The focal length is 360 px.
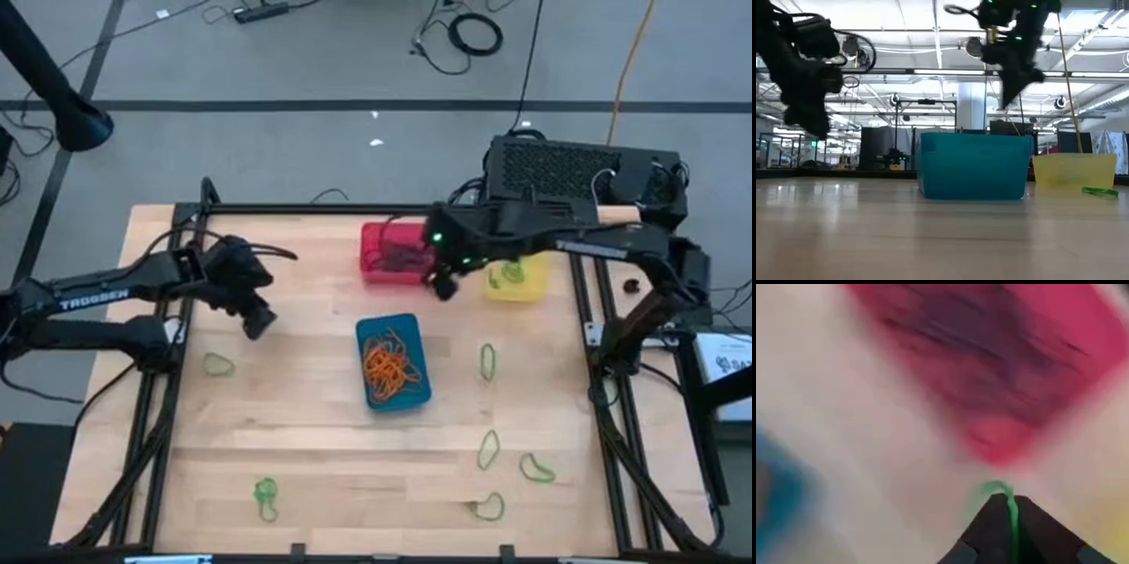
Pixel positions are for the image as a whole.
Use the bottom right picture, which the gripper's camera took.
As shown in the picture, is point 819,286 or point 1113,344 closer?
point 1113,344

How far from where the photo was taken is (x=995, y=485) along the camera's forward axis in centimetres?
26.9

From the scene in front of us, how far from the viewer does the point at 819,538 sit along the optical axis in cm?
26.4

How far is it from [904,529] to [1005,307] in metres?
0.186

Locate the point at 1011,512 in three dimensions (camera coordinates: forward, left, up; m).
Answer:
(0.089, -0.018, -0.023)

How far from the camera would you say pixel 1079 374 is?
0.273m

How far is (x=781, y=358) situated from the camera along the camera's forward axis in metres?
0.279

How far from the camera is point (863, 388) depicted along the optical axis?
277mm

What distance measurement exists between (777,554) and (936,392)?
6.43 inches

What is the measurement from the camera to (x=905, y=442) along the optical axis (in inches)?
10.72

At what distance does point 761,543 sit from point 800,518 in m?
0.030

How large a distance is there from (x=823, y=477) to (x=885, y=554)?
7.2cm

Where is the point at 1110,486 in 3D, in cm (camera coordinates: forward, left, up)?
(26.8, -13.3, -4.9)

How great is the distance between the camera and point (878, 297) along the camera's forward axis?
0.927 feet

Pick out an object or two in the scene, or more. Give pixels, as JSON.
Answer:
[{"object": "green rubber band", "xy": [1014, 532]}]

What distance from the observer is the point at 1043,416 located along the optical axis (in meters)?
0.272
